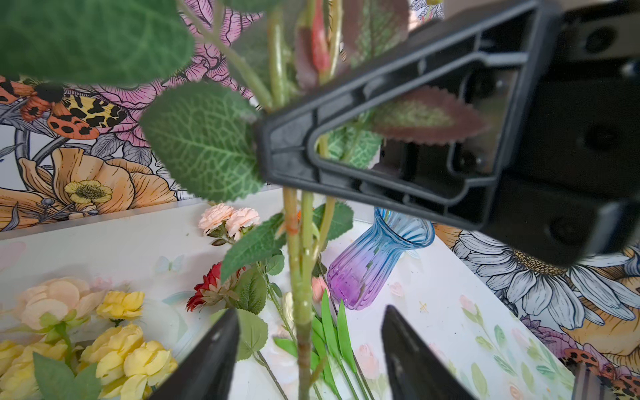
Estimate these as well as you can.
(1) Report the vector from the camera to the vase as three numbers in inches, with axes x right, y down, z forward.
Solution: 3.3, 5.3, 16.0
